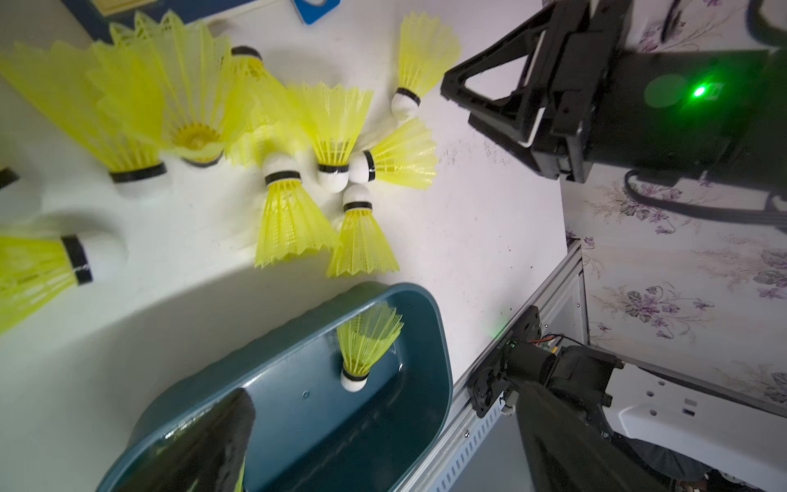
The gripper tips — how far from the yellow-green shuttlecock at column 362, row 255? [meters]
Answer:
0.137
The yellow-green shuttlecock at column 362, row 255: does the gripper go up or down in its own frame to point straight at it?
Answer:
down
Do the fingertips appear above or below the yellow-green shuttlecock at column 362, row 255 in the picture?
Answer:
below
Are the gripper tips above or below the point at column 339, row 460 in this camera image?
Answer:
above
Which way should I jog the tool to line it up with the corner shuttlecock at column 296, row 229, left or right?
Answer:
left
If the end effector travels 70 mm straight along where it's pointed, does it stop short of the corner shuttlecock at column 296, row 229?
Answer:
yes
